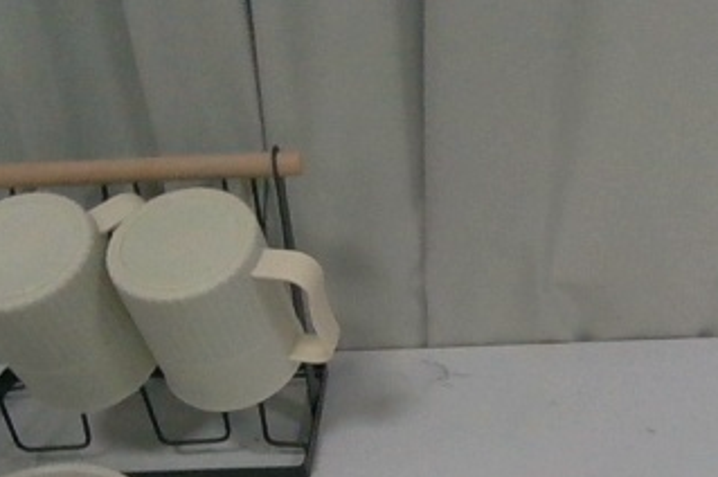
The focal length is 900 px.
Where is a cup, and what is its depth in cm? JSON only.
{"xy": [201, 284], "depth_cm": 41.8}
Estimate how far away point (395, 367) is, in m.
0.628
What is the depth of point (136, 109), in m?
0.534
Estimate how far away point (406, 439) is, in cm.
55.4
